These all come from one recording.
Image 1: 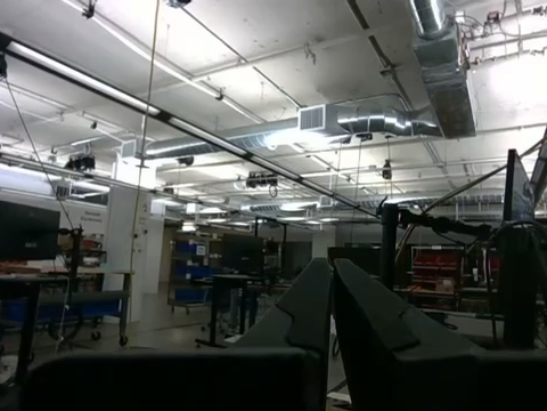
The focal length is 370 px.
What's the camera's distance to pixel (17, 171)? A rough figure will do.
18 feet.
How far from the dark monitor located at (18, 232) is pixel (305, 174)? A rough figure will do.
13 feet.
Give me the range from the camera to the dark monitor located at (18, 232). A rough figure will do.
9 feet.
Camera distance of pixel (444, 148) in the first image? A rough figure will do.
15 feet.
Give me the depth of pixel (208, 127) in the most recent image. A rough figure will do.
16 feet.
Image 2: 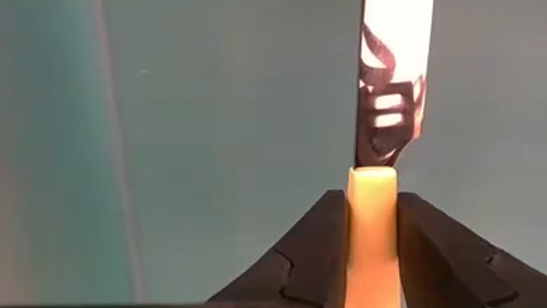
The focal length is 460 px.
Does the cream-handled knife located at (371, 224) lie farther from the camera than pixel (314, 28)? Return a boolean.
False
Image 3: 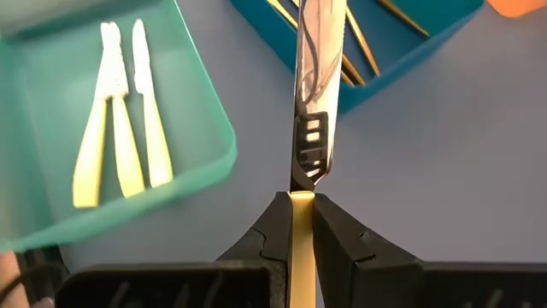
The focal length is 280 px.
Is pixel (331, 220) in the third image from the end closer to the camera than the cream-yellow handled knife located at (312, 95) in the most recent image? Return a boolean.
False
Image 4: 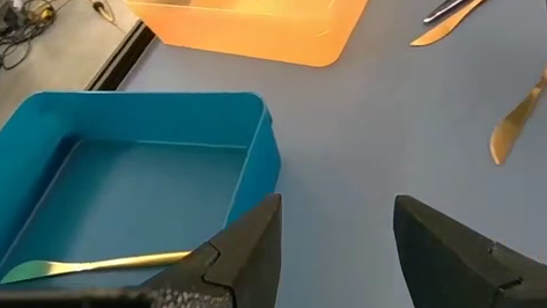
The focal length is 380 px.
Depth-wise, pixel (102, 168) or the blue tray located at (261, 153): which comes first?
The blue tray located at (261, 153).
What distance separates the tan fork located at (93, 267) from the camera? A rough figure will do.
1 foot.
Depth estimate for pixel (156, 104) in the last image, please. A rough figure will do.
1 foot.
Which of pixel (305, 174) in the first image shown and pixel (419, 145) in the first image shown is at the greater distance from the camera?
Pixel (305, 174) in the first image shown.
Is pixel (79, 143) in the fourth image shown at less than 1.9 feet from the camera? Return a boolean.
True
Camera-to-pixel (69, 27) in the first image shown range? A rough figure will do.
10 feet.
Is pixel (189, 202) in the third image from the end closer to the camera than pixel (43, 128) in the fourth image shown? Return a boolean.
True
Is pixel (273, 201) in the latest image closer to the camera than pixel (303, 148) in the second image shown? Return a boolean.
True
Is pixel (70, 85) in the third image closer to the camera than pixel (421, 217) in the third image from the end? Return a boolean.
False
